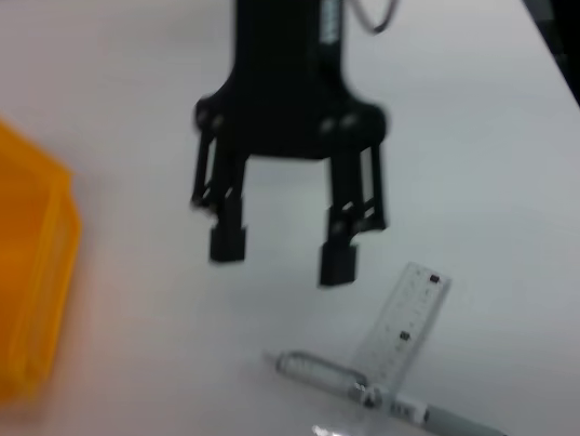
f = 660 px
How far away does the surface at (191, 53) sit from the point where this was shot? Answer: 0.567 m
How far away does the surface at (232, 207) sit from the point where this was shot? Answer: 0.301 m
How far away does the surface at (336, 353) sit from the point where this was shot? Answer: 0.378 m
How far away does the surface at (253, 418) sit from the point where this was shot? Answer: 0.354 m
